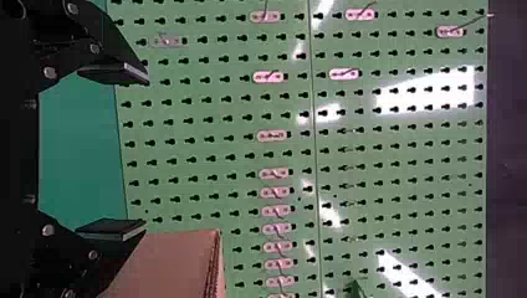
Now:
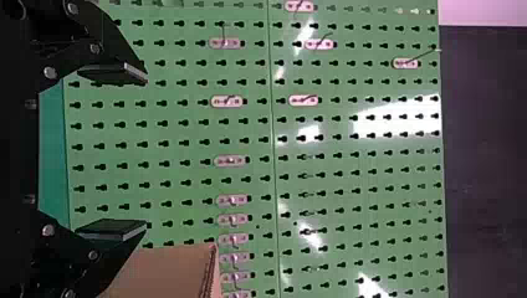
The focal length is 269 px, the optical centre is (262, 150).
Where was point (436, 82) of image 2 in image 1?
[482, 51]
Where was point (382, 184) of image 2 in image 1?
[421, 157]
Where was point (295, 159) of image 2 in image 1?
[335, 133]
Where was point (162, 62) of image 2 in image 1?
[204, 39]
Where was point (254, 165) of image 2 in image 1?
[295, 139]
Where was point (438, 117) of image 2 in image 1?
[482, 88]
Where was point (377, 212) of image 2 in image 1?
[415, 185]
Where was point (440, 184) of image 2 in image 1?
[482, 157]
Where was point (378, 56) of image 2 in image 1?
[421, 25]
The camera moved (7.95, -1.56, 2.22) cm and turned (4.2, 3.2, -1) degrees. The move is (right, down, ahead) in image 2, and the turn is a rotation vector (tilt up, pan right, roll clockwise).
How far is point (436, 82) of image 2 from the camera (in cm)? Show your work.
Same point in image 1: (482, 51)
Lens distortion: small
Without the rotation = (482, 51) rotated by (-4.2, -3.2, 1) degrees = (455, 80)
Parallax in x = 455 - 436 = 19 px
Pixels from centre = 455 - 262 = 193 px
Depth = (focal length * move right - pixels from centre * move ahead) / parallax = (269 * 7.95 - 193 * 2.22) / 19 = (2138.55 - 428.46) / 19 = 1710.09 / 19 = 90.0 cm
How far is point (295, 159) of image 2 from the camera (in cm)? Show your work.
Same point in image 1: (335, 133)
Lens distortion: small
Without the rotation = (335, 133) rotated by (-4.2, -3.2, 1) degrees = (319, 154)
Parallax in x = 319 - 295 = 24 px
Pixels from centre = 319 - 262 = 57 px
Depth = (focal length * move right - pixels from centre * move ahead) / parallax = (269 * 7.95 - 57 * 2.22) / 24 = (2138.55 - 126.54) / 24 = 2012.01 / 24 = 83.8 cm
